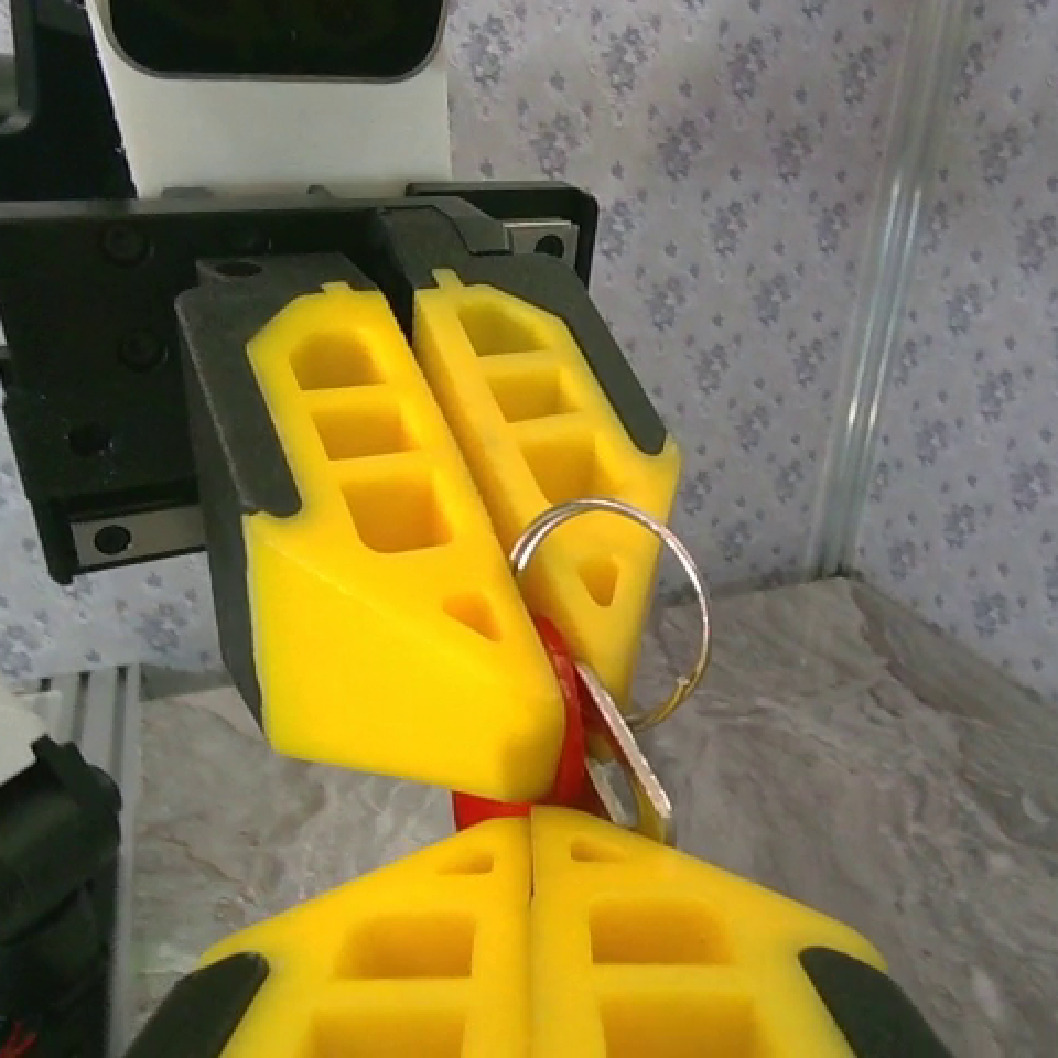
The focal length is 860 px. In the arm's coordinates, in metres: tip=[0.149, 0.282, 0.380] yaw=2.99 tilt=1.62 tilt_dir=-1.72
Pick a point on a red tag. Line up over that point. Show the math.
Red tag: pixel (569, 792)
Going straight down, the gripper lands at: (530, 855)
Offset right in the picture ≈ 0.004 m
Offset up in the picture ≈ 0.000 m
Picture right, in the arm's axes = (cos(yaw), sin(yaw)) = (cos(2.99), sin(2.99)) = (-0.989, 0.151)
Picture up, in the arm's axes = (-sin(yaw), cos(yaw)) = (-0.151, -0.989)
Move = offset right · picture right + offset up · picture up = 0.004 · (-0.989, 0.151) + 0.000 · (-0.151, -0.989) = (-0.004, 0.001) m
New position = tip + move = (0.149, 0.282) + (-0.004, 0.001) = (0.145, 0.283) m
Distance to move = √((-0.004)² + 0.001²) = 0.004 m
Lined up before the move (within 0.02 m)? 0.004 < 0.02, so yes
